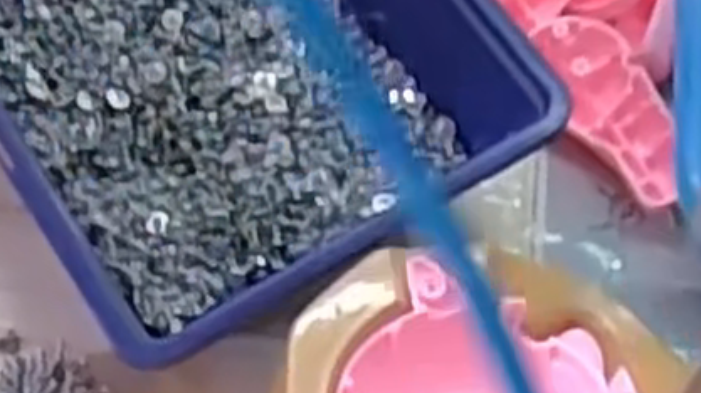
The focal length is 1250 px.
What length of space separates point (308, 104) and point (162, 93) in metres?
0.045

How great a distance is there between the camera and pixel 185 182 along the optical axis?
0.372 m

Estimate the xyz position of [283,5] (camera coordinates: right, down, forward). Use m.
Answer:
(-0.022, -0.060, 0.394)

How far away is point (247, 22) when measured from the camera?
39.2cm

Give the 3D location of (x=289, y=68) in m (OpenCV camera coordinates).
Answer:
(-0.019, -0.040, 0.390)

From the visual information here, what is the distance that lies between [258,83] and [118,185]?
2.19 inches

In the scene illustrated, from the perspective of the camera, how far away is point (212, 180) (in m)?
0.376

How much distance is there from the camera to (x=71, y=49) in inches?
14.81

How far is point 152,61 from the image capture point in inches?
15.05

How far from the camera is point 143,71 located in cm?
38.1

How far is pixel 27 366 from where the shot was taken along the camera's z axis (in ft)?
1.082

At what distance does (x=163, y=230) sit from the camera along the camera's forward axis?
0.358m

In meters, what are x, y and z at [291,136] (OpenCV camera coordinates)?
(-0.018, -0.018, 0.383)

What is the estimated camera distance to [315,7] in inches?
15.55
